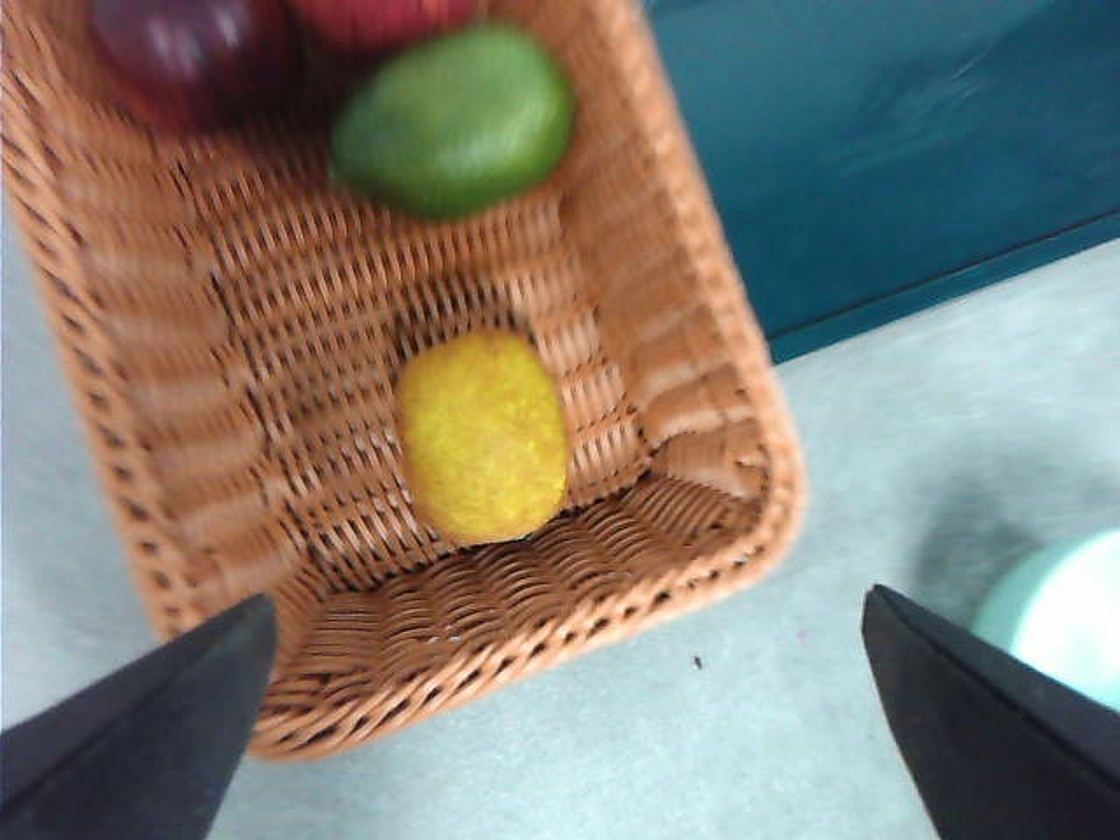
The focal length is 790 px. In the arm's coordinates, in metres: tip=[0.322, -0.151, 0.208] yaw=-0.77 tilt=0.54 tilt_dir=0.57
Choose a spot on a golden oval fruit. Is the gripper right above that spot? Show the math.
Golden oval fruit: at (482, 438)
Going straight down, the gripper lands at: (521, 581)
Gap right in the picture ≈ -0.013 m
Gap up in the picture ≈ 0.044 m
Picture right, in the arm's axes = (cos(yaw), sin(yaw)) = (cos(-0.77), sin(-0.77)) = (0.718, -0.696)
Picture up, in the arm's axes = (-sin(yaw), cos(yaw)) = (0.696, 0.718)
Move = gap right × picture right + gap up × picture up = -0.013 × (0.718, -0.696) + 0.044 × (0.696, 0.718) = (0.021, 0.041) m
New position = tip + move = (0.322, -0.151) + (0.021, 0.041) = (0.343, -0.110) m
Distance to move = √(0.021² + 0.041²) = 0.046 m
Lined up (within 0.02 m)? 0.046 ≥ 0.02, so no
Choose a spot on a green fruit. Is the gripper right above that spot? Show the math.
Green fruit: at (455, 118)
Going straight down, the gripper lands at: (521, 581)
Gap right in the picture ≈ -0.023 m
Gap up in the picture ≈ 0.145 m
Picture right, in the arm's axes = (cos(yaw), sin(yaw)) = (cos(-0.77), sin(-0.77)) = (0.718, -0.696)
Picture up, in the arm's axes = (-sin(yaw), cos(yaw)) = (0.696, 0.718)
Move = gap right × picture right + gap up × picture up = -0.023 × (0.718, -0.696) + 0.145 × (0.696, 0.718) = (0.084, 0.120) m
New position = tip + move = (0.322, -0.151) + (0.084, 0.120) = (0.406, -0.031) m
Distance to move = √(0.084² + 0.120²) = 0.146 m
Lined up (within 0.02 m)? 0.146 ≥ 0.02, so no
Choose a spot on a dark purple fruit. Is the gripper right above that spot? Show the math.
Dark purple fruit: at (182, 44)
Going straight down, the gripper lands at: (521, 581)
Gap right in the picture ≈ -0.104 m
Gap up in the picture ≈ 0.159 m
Picture right, in the arm's axes = (cos(yaw), sin(yaw)) = (cos(-0.77), sin(-0.77)) = (0.718, -0.696)
Picture up, in the arm's axes = (-sin(yaw), cos(yaw)) = (0.696, 0.718)
Move = gap right × picture right + gap up × picture up = -0.104 × (0.718, -0.696) + 0.159 × (0.696, 0.718) = (0.036, 0.187) m
New position = tip + move = (0.322, -0.151) + (0.036, 0.187) = (0.358, 0.036) m
Distance to move = √(0.036² + 0.187²) = 0.190 m
Lined up (within 0.02 m)? 0.190 ≥ 0.02, so no
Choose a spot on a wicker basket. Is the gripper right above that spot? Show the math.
Wicker basket: at (700, 377)
Going straight down, the gripper lands at: (521, 581)
Gap right in the picture ≈ 0.060 m
Gap up in the picture ≈ 0.068 m
Picture right, in the arm's axes = (cos(yaw), sin(yaw)) = (cos(-0.77), sin(-0.77)) = (0.718, -0.696)
Picture up, in the arm's axes = (-sin(yaw), cos(yaw)) = (0.696, 0.718)
Move = gap right × picture right + gap up × picture up = 0.060 × (0.718, -0.696) + 0.068 × (0.696, 0.718) = (0.090, 0.007) m
New position = tip + move = (0.322, -0.151) + (0.090, 0.007) = (0.412, -0.144) m
Distance to move = √(0.090² + 0.007²) = 0.090 m
Lined up (within 0.02 m)? 0.090 ≥ 0.02, so no
